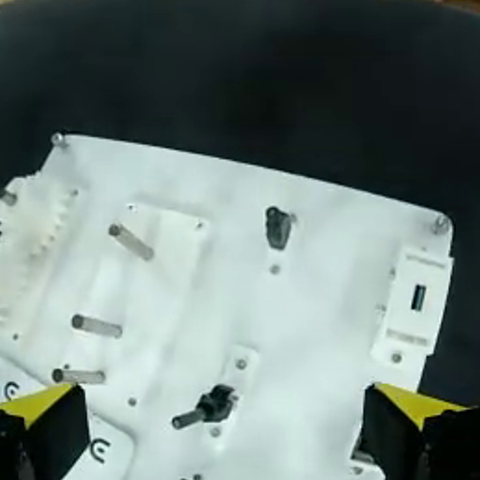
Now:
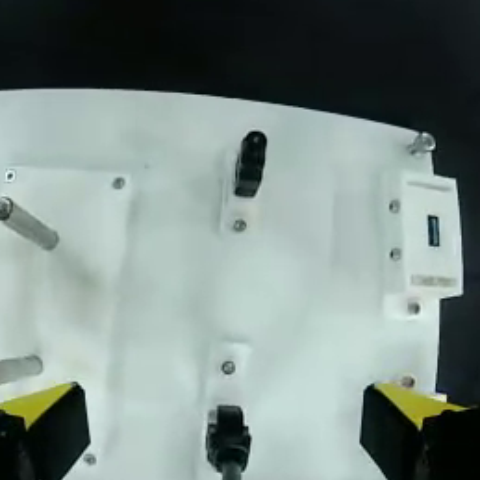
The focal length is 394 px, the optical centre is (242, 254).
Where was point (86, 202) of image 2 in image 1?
[176, 234]
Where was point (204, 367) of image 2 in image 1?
[227, 360]
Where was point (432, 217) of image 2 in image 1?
[421, 287]
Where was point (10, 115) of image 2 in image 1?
[139, 162]
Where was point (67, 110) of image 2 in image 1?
[179, 166]
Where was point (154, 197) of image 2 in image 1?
[224, 239]
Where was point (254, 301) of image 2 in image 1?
[273, 324]
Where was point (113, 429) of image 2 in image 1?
[156, 385]
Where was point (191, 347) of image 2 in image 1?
[223, 344]
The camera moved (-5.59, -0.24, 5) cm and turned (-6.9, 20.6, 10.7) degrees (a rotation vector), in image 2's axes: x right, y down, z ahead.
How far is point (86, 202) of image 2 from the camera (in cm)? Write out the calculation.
Same point in image 1: (176, 234)
Lens distortion: too large to triangulate
Depth by eye: about 14.4 cm
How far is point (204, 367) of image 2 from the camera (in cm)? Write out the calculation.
Same point in image 1: (227, 360)
Lens distortion: small
With the camera's turn undone = (227, 360) rotated by (6.9, -20.6, -10.7) degrees = (97, 331)
Parallax in x = 97 - 204 = -107 px
Pixels from centre = 97 - 242 = -145 px
Depth = (focal length * move right - pixels from centre * move ahead) / parallax = (394 * (-5.59) - (-145) * 5) / (-107) = (-2202.46 - (-725)) / (-107) = -1477.46 / (-107) = 13.8 cm
